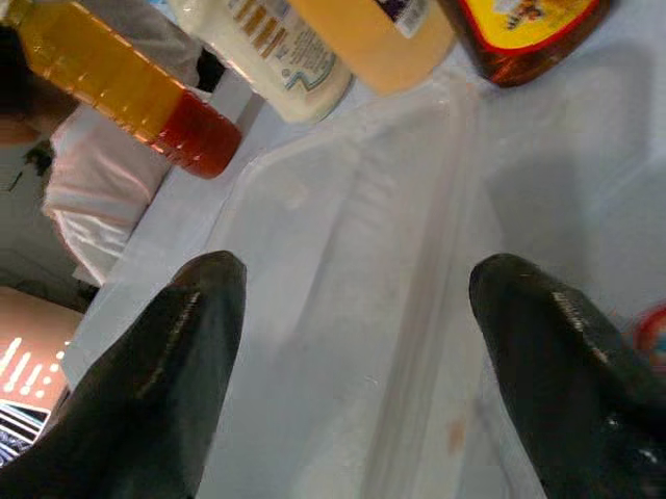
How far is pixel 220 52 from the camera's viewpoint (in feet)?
0.870

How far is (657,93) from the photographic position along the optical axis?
0.126 meters

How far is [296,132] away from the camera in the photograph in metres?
0.316

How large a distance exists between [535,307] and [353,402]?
9.1 centimetres

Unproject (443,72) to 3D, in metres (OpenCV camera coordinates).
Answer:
(0.057, -0.087, 0.211)

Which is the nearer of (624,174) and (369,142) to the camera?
(624,174)

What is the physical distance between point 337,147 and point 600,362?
0.653 feet

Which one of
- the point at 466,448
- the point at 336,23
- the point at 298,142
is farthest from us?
the point at 298,142

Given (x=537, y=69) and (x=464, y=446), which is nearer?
(x=464, y=446)

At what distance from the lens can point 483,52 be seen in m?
0.164

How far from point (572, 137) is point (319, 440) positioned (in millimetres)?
137

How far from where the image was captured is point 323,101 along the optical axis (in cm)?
28.3

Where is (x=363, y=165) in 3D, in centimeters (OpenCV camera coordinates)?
(1.7, -4.1, 21.8)

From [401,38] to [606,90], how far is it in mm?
103

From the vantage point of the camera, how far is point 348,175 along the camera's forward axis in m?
0.224

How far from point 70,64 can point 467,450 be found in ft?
1.222

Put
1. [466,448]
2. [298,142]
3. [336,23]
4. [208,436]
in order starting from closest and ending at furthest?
[208,436]
[466,448]
[336,23]
[298,142]

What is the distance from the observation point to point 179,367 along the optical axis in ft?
0.199

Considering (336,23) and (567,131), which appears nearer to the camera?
(567,131)

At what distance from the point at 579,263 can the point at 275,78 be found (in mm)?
222

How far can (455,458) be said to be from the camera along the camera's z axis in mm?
108

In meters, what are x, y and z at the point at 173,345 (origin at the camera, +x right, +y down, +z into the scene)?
(-0.023, 0.015, 0.062)

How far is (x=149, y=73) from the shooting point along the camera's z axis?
35.0 cm
